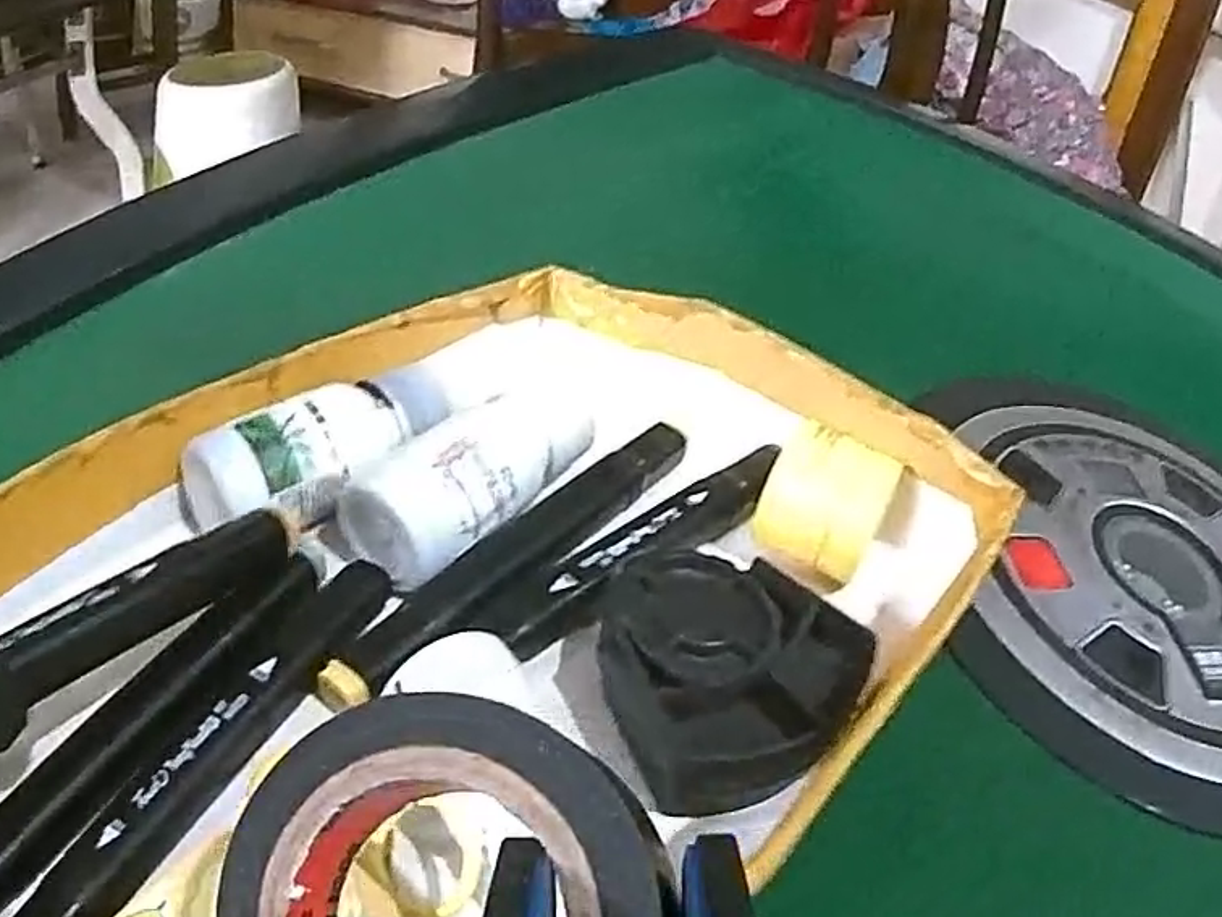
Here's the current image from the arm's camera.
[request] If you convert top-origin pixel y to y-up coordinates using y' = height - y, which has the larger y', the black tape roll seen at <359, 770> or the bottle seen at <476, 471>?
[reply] the bottle
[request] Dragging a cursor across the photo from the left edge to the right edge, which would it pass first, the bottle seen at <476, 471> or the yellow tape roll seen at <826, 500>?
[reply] the bottle
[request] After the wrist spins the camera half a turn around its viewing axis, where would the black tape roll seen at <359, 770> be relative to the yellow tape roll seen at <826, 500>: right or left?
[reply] right
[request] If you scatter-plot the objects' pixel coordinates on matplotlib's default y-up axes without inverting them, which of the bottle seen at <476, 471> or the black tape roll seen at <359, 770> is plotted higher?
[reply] the black tape roll
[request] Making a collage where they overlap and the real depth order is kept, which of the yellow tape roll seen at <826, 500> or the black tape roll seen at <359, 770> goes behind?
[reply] the yellow tape roll
